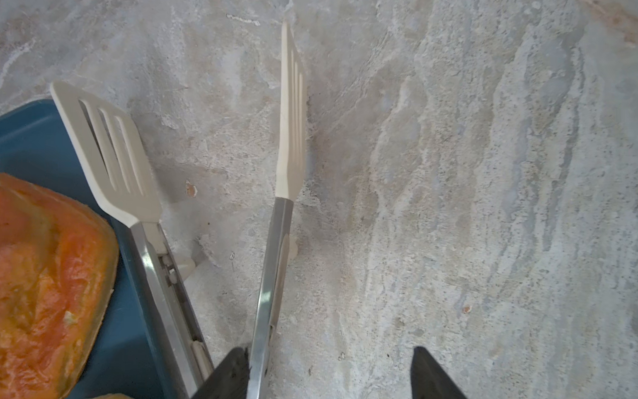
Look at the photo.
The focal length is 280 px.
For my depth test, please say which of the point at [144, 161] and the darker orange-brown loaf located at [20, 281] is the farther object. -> point at [144, 161]
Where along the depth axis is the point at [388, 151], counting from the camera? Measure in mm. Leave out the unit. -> 194
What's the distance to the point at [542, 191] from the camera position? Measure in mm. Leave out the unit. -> 182
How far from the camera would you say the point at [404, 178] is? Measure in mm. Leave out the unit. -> 191
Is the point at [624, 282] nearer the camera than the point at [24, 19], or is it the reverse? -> point at [624, 282]
